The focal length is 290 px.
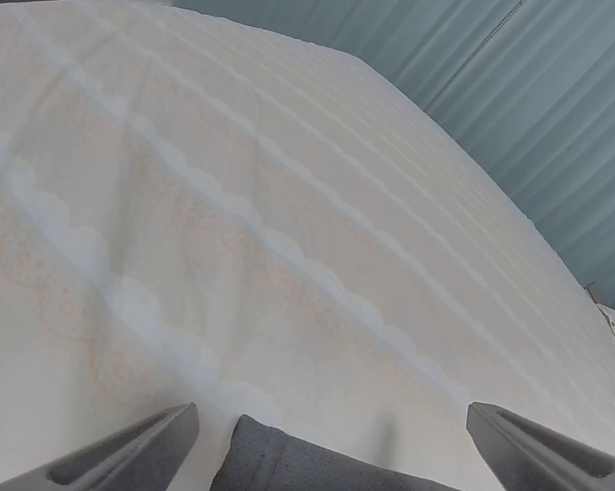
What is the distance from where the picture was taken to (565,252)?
47.36 inches

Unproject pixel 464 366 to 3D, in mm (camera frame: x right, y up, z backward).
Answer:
(106, -81, -173)

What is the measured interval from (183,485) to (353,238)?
16.5cm

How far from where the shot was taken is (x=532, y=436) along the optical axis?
0.054 meters

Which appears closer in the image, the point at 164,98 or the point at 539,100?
the point at 164,98

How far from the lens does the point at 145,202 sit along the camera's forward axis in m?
0.127

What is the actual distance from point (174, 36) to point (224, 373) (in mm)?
349

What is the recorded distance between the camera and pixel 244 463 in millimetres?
73

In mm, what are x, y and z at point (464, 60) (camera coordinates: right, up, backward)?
(658, 817, -1058)

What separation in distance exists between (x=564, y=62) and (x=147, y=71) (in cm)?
151.0

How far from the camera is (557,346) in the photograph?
0.314 meters

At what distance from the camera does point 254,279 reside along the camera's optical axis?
132mm

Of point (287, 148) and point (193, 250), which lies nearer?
point (193, 250)

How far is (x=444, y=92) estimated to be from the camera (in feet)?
3.804

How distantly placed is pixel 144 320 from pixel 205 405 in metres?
0.036

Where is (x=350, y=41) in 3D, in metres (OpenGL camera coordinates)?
(0.182, 0.966, -1.230)

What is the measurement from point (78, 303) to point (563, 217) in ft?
5.595

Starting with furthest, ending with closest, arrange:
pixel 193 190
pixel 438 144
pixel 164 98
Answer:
pixel 438 144 → pixel 164 98 → pixel 193 190

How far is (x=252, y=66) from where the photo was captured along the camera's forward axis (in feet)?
1.063

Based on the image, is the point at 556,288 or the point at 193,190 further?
the point at 556,288

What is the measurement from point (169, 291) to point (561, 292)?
2.583 feet

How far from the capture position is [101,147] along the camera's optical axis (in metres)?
0.133

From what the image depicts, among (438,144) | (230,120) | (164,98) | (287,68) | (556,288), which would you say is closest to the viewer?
(164,98)
